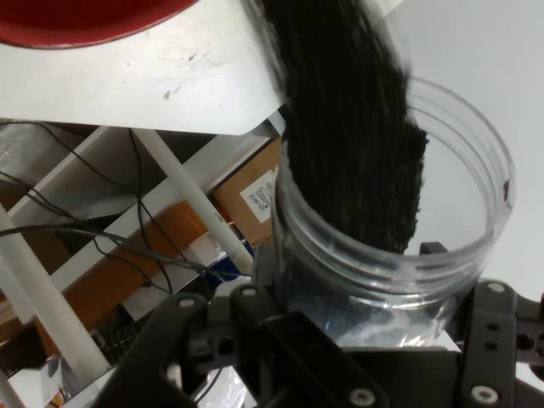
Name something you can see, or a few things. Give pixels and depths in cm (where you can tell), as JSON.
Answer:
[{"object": "red bowl", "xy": [76, 21], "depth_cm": 20.2}, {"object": "jar", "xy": [374, 285]}, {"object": "table", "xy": [169, 76], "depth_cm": 42.3}]

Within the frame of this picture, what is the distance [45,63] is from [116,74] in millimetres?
67

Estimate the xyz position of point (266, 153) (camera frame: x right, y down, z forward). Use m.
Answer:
(-0.016, -0.126, 1.296)

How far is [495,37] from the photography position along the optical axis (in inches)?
33.63

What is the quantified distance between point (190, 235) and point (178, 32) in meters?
0.81

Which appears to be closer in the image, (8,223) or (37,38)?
(37,38)

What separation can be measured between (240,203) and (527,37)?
2.388 ft

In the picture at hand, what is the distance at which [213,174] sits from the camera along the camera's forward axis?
121.8 cm

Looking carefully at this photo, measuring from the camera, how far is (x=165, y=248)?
3.838 feet

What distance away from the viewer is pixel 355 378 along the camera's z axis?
0.10 metres

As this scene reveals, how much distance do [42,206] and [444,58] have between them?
1046 millimetres

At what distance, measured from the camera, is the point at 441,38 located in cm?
89.4

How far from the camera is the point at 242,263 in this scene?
3.433 ft

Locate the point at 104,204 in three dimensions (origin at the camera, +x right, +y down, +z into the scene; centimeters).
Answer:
(-53.4, 0.4, 164.5)

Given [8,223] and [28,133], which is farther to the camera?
[28,133]

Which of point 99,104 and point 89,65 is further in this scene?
point 99,104

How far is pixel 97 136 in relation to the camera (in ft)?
4.12

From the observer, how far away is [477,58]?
874 millimetres
